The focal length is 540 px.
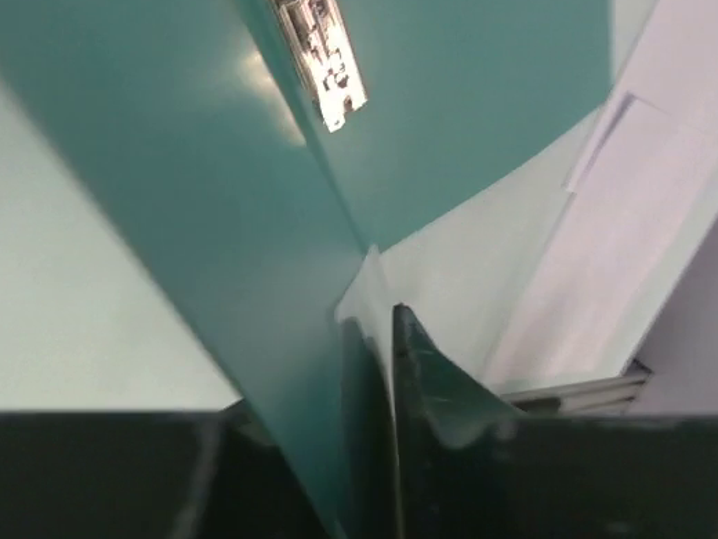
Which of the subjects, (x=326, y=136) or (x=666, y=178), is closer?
(x=326, y=136)

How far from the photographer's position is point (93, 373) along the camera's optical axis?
1.012ft

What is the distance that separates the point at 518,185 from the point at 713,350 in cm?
47.5

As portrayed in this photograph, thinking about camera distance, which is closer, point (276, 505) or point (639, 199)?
point (276, 505)

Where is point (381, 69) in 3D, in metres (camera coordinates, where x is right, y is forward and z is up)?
(0.012, 0.294, 0.112)

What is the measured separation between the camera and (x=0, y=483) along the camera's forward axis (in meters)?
0.03

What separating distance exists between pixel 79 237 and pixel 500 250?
306 mm

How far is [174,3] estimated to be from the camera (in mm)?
228

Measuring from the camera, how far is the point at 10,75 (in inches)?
8.41

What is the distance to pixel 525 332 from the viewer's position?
20.66 inches

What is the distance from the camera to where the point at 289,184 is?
301mm

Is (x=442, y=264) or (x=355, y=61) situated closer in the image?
(x=355, y=61)

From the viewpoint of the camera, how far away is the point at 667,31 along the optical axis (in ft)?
1.30

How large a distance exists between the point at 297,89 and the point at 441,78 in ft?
0.31

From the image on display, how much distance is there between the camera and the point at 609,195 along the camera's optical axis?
47.2cm

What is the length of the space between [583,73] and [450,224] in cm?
14.6

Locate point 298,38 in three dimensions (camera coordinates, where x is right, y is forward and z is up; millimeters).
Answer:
(-30, 256, 113)

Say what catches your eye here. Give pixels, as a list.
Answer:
- cover (138,120)
